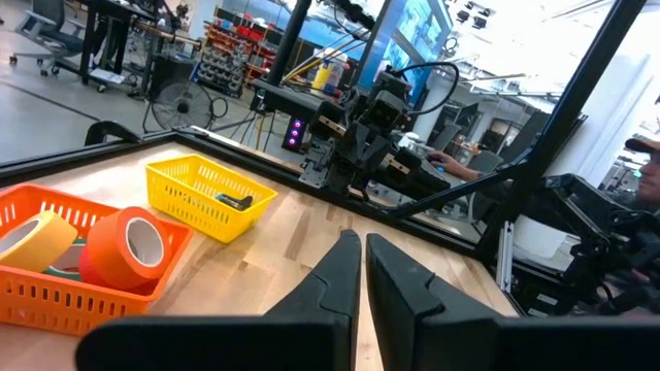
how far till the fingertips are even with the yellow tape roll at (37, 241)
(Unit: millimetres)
125
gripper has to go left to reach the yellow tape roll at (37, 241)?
Yes.
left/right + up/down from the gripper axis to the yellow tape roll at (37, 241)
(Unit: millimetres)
235 to the left, 68 down
